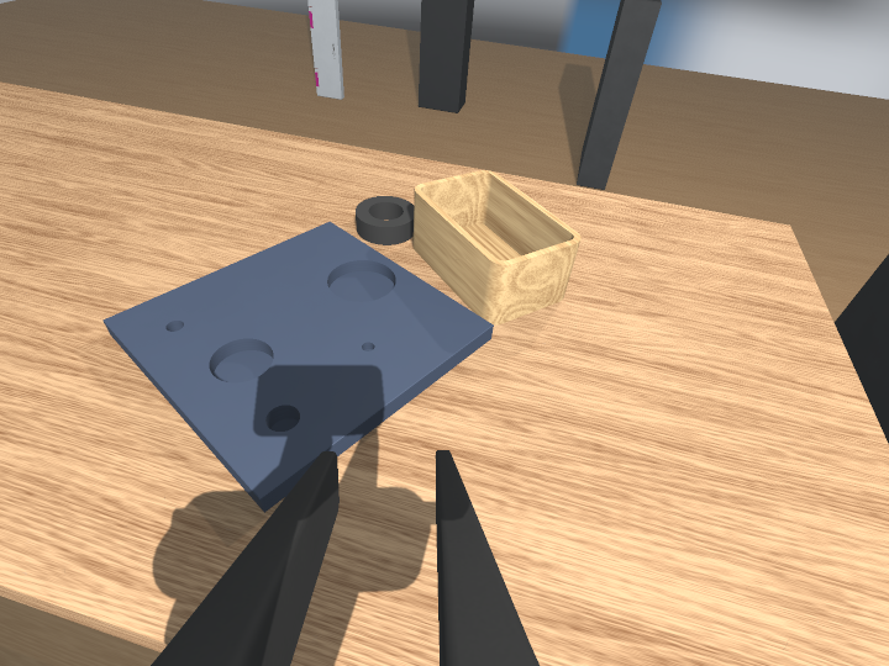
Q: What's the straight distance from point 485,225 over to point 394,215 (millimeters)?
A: 88
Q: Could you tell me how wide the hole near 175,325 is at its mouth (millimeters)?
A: 11
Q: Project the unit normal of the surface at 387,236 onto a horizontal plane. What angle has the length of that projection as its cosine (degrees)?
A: 0
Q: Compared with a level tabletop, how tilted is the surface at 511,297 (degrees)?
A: 90
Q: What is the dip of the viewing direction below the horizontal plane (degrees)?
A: 43
